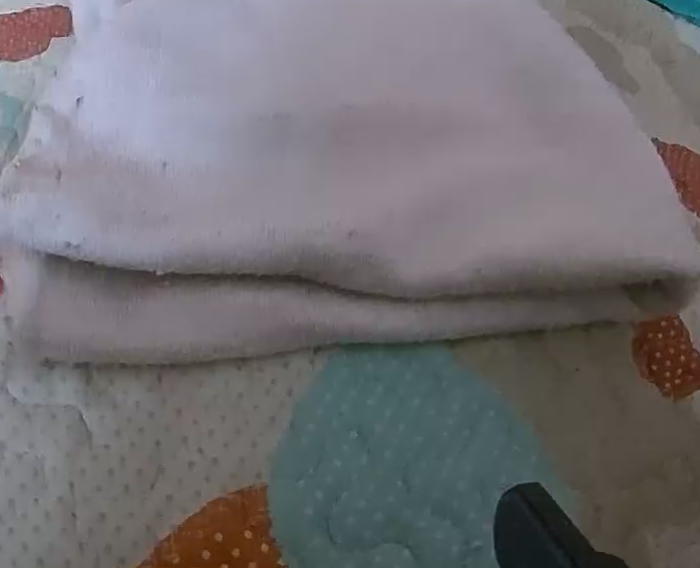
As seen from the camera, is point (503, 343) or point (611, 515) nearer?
point (611, 515)

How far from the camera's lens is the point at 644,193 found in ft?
0.603

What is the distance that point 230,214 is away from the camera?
164 mm

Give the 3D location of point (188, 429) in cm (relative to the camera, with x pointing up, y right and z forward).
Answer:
(-3.8, -4.1, 15.3)

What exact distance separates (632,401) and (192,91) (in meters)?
0.173

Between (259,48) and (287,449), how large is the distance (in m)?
0.132

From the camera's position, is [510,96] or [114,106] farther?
[510,96]

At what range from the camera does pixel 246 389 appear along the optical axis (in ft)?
0.536

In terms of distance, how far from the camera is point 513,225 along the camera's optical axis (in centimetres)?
17.4

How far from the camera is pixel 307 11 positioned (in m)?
0.212

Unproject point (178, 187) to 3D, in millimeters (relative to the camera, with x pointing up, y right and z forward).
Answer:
(28, -48, 168)

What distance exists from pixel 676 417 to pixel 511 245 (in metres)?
0.086

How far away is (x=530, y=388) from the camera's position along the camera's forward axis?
179mm

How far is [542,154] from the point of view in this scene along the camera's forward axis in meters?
0.189

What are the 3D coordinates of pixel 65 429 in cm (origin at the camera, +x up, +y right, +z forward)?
(-3.8, -7.3, 14.4)

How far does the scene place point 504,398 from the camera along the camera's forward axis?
0.576ft

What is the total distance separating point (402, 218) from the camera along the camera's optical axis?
0.171 m

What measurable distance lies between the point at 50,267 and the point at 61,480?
56 mm

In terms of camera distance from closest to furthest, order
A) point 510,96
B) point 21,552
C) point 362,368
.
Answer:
point 21,552 → point 362,368 → point 510,96

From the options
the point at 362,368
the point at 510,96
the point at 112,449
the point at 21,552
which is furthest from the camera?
the point at 510,96

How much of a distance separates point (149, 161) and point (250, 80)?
0.045m

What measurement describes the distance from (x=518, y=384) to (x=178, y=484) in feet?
0.335

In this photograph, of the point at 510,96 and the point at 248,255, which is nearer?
the point at 248,255
